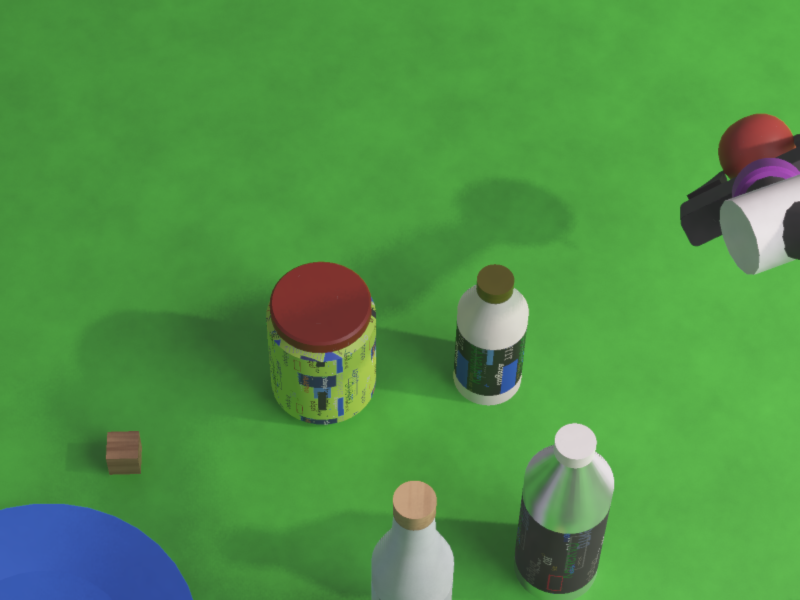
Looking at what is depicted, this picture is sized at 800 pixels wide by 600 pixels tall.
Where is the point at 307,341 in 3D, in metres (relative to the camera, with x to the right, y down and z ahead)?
(-0.073, 0.033, 1.584)

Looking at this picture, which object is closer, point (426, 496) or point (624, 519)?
point (426, 496)

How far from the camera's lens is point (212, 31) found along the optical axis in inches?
76.08

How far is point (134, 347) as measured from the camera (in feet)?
5.661

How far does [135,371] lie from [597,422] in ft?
1.296

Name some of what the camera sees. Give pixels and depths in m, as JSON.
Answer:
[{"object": "cube", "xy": [124, 452], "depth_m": 1.637}, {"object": "jar", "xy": [322, 343], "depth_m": 1.584}]

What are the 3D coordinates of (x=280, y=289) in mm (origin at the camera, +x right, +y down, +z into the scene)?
(-96, -8, 1612)

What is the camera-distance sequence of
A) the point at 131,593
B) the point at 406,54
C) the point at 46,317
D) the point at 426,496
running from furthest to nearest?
the point at 406,54
the point at 46,317
the point at 131,593
the point at 426,496

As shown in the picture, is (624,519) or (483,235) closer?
(624,519)

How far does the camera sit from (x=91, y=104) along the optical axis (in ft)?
6.165

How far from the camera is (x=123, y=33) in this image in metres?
1.930

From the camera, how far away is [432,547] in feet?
4.662

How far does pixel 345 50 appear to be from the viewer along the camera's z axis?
1.920 metres

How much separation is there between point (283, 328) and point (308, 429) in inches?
4.94

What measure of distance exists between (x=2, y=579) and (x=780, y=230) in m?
0.678

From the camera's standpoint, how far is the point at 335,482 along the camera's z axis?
5.421ft

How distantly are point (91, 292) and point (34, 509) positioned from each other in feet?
0.741

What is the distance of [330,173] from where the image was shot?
1836 millimetres
